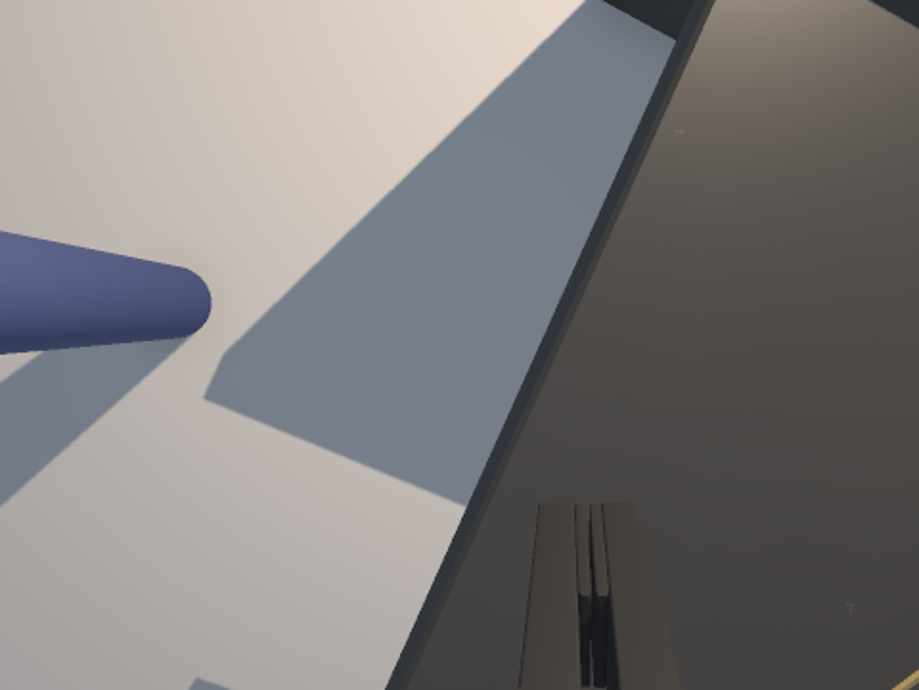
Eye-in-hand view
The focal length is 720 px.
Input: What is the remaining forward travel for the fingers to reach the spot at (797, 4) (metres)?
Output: That'd be 0.161 m.
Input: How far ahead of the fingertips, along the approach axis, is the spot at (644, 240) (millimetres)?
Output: I'd say 122 mm.
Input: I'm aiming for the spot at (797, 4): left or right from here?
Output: Confirmed: right.
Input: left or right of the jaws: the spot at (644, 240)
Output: The spot at (644, 240)? right.
